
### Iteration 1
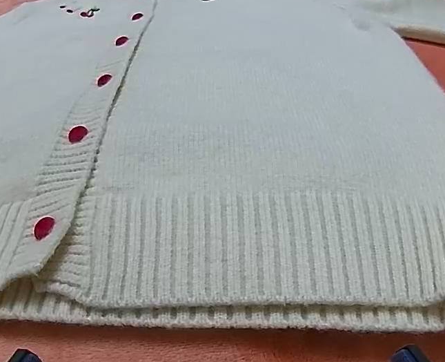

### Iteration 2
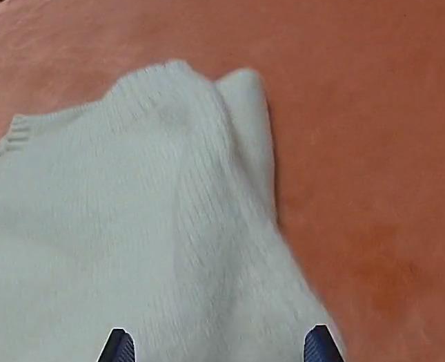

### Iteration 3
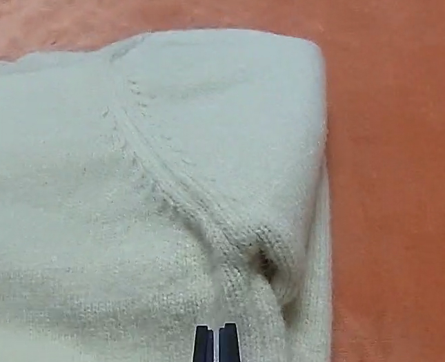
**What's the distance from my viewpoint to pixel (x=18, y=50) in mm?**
443 millimeters.

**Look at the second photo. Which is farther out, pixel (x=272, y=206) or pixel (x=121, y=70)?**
Pixel (x=121, y=70).

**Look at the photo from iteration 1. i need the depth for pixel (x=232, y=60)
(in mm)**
333 millimeters.

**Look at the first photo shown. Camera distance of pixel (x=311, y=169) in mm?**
223 millimeters.

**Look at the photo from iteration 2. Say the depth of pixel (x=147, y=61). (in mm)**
357 millimeters.

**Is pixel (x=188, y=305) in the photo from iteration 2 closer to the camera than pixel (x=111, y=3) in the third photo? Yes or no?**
Yes.

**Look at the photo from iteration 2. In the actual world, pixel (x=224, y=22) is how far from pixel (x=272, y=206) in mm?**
232 millimeters.

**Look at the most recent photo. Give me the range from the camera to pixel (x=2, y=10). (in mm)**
569 millimeters.

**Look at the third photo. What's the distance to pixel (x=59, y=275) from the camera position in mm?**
151 millimeters.

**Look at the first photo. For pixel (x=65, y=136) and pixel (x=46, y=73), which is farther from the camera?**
Pixel (x=46, y=73).

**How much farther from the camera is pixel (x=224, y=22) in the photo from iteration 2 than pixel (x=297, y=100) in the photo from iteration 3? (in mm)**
174 millimeters.

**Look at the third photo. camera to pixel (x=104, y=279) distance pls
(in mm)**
147 millimeters.

